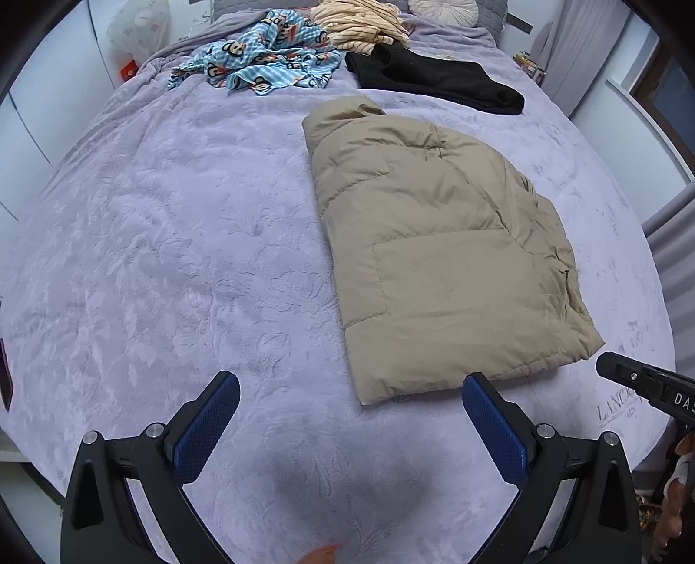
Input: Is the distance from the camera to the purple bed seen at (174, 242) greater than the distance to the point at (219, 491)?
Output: yes
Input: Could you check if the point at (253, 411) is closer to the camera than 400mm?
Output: yes
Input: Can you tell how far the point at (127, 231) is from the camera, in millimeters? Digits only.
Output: 294
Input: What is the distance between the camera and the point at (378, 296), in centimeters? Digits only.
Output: 21.1
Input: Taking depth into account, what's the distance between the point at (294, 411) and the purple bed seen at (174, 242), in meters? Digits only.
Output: 0.261
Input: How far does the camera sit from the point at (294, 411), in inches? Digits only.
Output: 9.5
